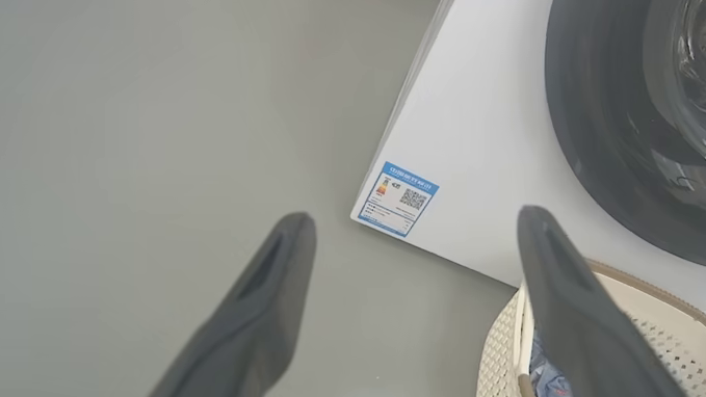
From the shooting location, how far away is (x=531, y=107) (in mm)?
449

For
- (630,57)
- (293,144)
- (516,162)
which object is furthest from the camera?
(293,144)

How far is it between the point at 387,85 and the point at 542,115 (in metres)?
0.420

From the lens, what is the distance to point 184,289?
1.812 feet

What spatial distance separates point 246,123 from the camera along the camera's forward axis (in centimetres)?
70.4

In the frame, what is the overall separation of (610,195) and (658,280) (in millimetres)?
186

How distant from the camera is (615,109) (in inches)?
15.58

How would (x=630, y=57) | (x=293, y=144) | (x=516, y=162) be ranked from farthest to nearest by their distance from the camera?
(x=293, y=144) > (x=516, y=162) > (x=630, y=57)

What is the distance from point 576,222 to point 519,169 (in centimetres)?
9.7

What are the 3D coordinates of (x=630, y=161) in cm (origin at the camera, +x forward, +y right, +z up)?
(42.4, 24.2, 3.0)

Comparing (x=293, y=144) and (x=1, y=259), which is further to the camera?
(x=293, y=144)

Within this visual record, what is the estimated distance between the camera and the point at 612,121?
0.403m

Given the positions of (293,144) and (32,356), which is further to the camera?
(293,144)

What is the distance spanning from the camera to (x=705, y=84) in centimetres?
42.3

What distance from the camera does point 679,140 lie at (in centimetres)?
40.7

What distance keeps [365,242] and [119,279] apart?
26.2 cm

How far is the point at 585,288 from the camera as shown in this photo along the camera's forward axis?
8.5 cm

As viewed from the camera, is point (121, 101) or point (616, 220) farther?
point (121, 101)

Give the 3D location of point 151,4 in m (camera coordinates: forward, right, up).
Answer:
(0.779, -0.298, 0.288)

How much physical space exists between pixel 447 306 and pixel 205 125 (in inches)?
14.85

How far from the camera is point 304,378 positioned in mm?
534

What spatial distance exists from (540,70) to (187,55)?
0.517 metres

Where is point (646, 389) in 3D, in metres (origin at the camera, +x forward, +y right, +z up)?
(0.069, 0.040, -0.027)
